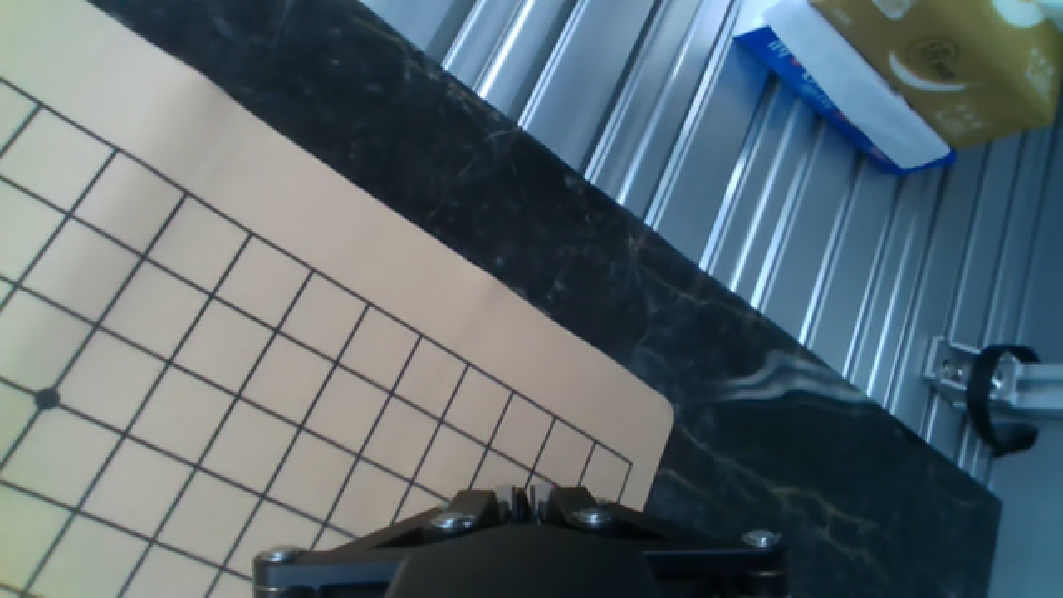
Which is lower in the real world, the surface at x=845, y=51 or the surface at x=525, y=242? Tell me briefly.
The surface at x=525, y=242 is lower.

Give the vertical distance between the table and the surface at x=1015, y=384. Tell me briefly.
Its height is 37 millimetres.

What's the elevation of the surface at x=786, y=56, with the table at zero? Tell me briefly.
Its height is 18 millimetres.

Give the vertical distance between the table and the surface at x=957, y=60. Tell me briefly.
Its height is 79 millimetres.

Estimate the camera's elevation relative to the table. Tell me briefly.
The camera is at 253 millimetres.

